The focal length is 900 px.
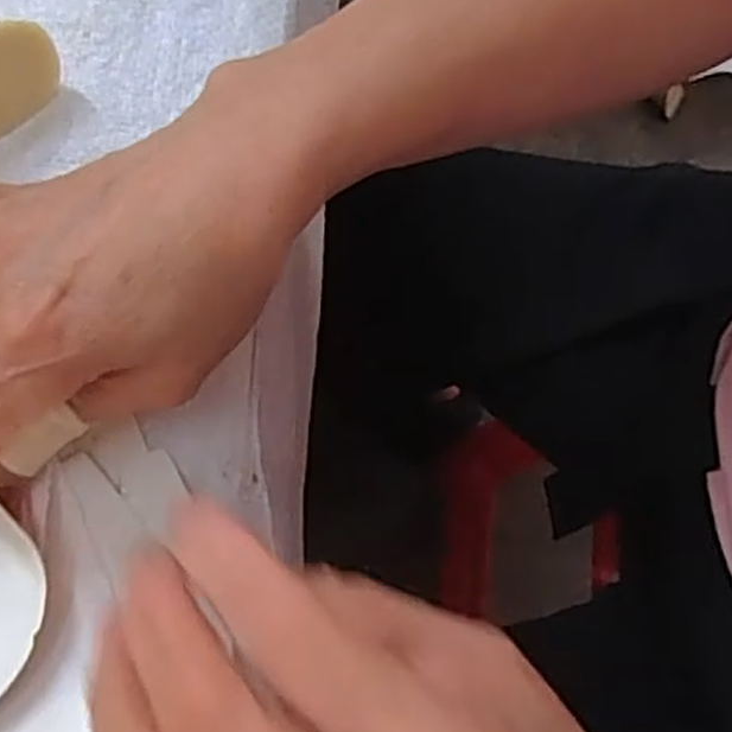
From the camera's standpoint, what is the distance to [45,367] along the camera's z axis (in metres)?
0.202

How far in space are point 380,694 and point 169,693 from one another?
3.9 centimetres

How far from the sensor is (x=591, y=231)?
488 millimetres

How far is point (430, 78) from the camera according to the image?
0.233 metres

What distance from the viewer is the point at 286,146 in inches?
8.65

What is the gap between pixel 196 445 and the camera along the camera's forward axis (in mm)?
264

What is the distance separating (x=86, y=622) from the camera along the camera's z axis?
238 mm

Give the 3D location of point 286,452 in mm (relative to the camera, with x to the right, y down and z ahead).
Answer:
(-30, 29, 314)

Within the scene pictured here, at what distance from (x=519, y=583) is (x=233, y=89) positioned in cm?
76.6

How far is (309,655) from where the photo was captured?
17.2cm

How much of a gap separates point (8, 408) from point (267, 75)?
0.359 ft

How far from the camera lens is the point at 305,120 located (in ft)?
0.726

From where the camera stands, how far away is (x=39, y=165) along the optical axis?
0.946 feet

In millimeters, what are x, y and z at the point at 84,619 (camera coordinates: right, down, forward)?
(-77, 67, 238)

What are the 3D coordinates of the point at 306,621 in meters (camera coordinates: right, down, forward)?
(-0.013, 0.048, 0.177)

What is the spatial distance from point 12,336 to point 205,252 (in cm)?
5.0
